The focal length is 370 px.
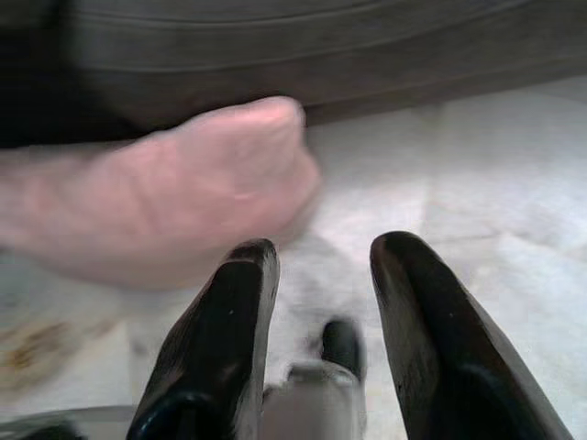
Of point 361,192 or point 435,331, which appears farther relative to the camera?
point 361,192

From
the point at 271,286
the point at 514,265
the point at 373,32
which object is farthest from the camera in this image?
the point at 514,265

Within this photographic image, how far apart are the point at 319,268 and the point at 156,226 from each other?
33.1 cm

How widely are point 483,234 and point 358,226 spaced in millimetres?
220

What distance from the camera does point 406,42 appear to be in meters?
0.333

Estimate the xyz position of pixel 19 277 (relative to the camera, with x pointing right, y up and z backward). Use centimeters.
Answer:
(-59.7, -13.2, -80.7)

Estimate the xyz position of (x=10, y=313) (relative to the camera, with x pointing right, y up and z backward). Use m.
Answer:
(-0.603, -0.207, -0.789)

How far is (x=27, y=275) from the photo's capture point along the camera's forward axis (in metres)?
0.805

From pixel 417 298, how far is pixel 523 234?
69.5cm

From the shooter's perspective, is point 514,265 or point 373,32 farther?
point 514,265

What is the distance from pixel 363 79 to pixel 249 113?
0.393 feet

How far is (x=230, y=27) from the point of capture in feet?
0.964

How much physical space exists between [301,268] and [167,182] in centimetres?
33.8

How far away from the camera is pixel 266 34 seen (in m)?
0.301

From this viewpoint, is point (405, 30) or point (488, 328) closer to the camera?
point (488, 328)

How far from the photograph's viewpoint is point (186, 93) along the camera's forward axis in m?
0.335

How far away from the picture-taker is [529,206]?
0.660 m

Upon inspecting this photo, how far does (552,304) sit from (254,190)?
0.564 meters

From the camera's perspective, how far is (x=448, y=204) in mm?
667

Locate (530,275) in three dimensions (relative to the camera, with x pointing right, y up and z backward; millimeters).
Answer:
(407, -102, -639)

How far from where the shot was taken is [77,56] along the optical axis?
29.3 centimetres

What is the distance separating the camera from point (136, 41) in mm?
292

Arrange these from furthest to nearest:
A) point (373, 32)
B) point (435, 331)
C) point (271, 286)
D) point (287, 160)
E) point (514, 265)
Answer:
point (514, 265)
point (287, 160)
point (373, 32)
point (271, 286)
point (435, 331)
